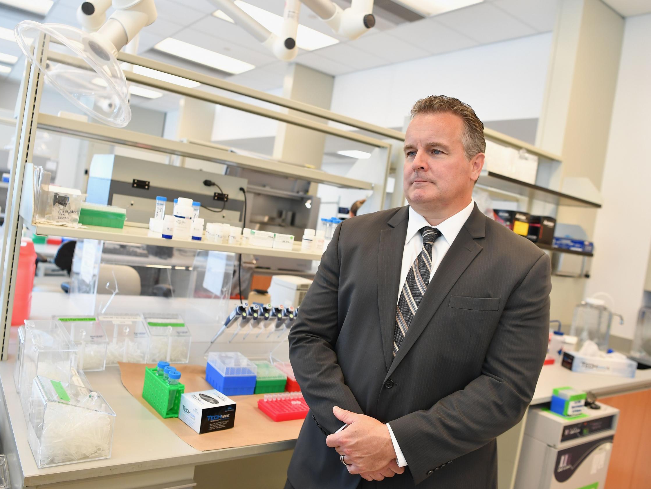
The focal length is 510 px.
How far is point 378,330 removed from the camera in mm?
1333

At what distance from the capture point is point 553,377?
2735 millimetres

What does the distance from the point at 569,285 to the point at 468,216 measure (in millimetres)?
3089

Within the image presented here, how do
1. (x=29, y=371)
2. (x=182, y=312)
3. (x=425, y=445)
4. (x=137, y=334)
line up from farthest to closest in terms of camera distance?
(x=182, y=312) → (x=137, y=334) → (x=29, y=371) → (x=425, y=445)

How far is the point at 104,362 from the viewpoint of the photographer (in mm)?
1935

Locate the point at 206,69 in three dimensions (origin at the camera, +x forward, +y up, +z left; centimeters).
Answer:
(738, 250, 171)

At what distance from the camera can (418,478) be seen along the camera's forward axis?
1.23m

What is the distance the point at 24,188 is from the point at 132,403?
791 millimetres

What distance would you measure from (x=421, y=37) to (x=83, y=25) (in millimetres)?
4284

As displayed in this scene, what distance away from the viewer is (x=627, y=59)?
4049mm

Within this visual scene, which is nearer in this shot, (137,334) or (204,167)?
(137,334)

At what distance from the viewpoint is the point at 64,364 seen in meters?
1.58

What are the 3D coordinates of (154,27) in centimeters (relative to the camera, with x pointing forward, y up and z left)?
(594, 250, 197)

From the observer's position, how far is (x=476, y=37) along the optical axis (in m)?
4.89

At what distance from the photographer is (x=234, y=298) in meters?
3.17

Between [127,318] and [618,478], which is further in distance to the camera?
[618,478]

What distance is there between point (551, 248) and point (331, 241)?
2.55m

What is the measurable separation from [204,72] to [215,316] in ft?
18.7

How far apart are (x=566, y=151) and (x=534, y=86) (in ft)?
3.76

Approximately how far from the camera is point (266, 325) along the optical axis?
2.27 meters

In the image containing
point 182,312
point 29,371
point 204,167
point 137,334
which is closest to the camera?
point 29,371

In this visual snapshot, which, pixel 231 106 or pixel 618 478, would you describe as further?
pixel 618 478

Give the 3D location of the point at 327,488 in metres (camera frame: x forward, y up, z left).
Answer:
(1.38, -0.66, -0.01)
